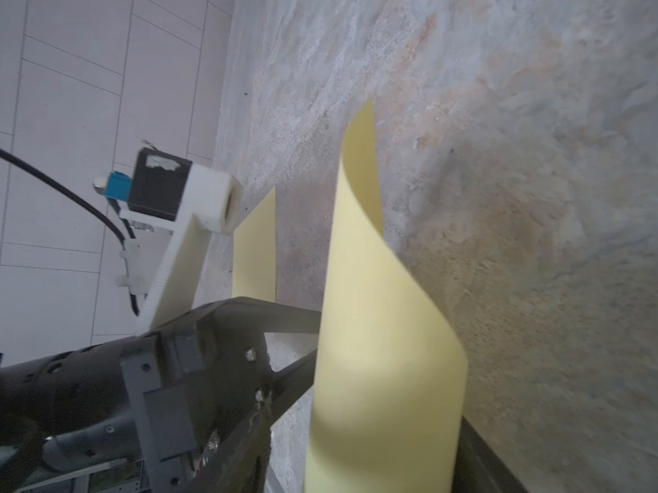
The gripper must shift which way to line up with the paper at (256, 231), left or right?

left

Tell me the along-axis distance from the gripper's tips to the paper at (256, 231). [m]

0.264

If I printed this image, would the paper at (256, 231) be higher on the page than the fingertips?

yes

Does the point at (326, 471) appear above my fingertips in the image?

no

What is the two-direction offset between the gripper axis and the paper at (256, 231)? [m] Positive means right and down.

[-0.124, 0.037]

